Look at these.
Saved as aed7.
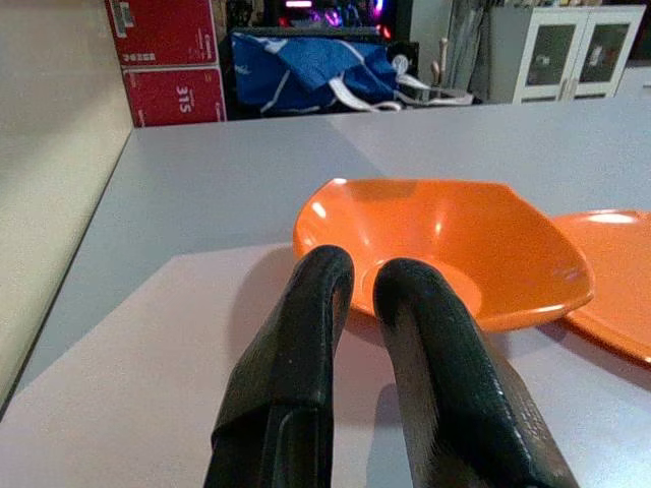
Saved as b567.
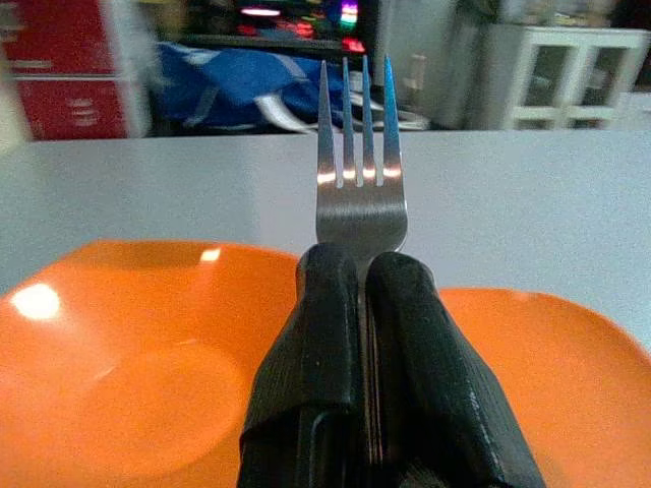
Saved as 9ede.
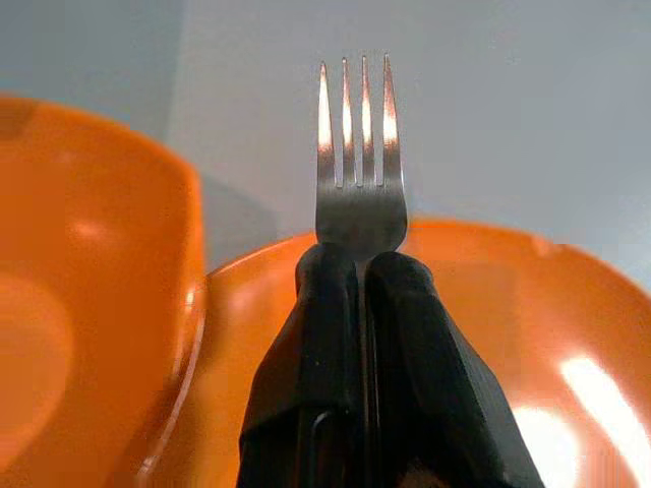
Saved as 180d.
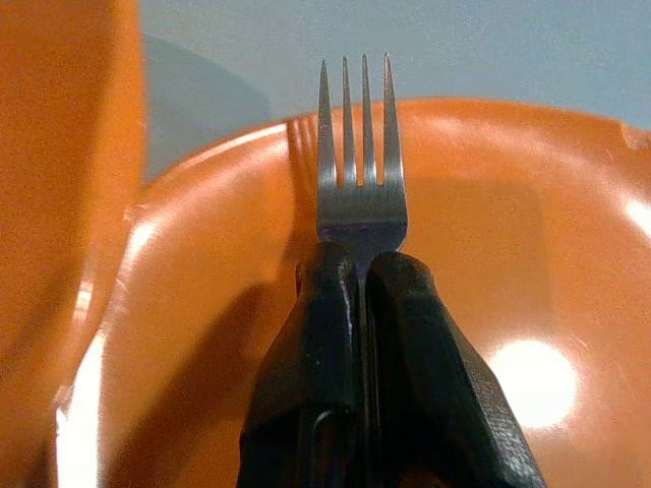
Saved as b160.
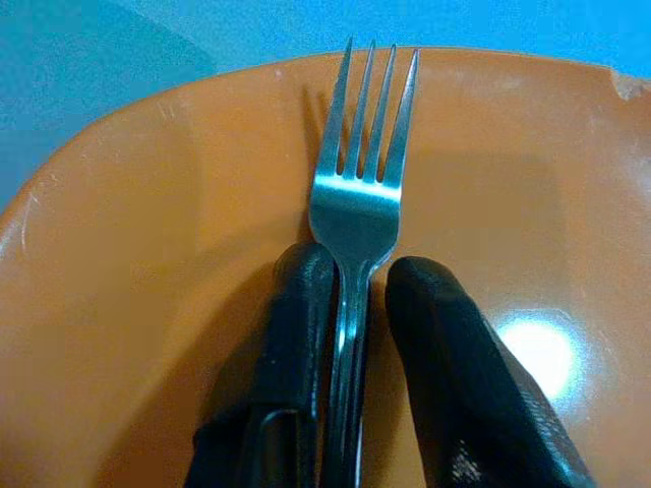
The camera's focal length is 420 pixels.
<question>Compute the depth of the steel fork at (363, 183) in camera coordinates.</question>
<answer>Looks like 11.2cm.</answer>
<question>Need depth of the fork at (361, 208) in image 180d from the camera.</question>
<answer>It's about 11.3cm away.</answer>
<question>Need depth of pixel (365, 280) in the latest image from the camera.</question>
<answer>About 10.1cm from the camera.</answer>
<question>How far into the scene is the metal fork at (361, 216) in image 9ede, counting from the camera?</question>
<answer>It's roughly 11.7cm from the lens.</answer>
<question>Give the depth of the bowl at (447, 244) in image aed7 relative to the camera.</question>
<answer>The depth is 32.9cm.</answer>
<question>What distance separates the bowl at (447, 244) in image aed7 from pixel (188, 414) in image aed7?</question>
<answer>I'd say 22.1cm.</answer>
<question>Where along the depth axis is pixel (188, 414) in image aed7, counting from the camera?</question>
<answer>Somewhere near 21.7cm.</answer>
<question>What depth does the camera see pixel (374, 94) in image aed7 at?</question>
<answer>Somewhere near 90.2cm.</answer>
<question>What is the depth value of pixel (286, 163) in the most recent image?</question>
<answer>Pixel (286, 163) in the most recent image sits about 11.4cm away.</answer>
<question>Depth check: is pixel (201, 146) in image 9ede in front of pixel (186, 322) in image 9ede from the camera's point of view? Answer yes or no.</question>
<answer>no</answer>
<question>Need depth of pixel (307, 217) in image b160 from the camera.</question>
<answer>Around 11.0cm.</answer>
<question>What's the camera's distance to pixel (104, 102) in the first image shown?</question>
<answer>It's 56.7cm away.</answer>
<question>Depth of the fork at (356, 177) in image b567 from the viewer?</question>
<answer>About 12.6cm from the camera.</answer>
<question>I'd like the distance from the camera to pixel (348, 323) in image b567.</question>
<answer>Pixel (348, 323) in image b567 sits about 7.1cm away.</answer>
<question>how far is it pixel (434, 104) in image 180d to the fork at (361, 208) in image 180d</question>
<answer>5.1cm</answer>
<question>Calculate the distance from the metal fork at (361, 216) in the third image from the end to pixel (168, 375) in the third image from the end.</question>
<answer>~7.5cm</answer>
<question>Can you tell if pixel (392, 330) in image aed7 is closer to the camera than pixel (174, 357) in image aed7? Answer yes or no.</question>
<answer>yes</answer>
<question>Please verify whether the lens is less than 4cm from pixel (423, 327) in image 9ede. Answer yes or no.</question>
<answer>no</answer>
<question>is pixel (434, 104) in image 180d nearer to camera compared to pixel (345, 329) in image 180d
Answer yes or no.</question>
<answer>no</answer>
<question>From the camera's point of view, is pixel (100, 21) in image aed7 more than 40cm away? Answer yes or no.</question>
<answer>yes</answer>
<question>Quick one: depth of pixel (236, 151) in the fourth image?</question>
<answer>12.4cm.</answer>
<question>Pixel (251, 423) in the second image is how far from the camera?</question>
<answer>It's about 6.2cm away.</answer>
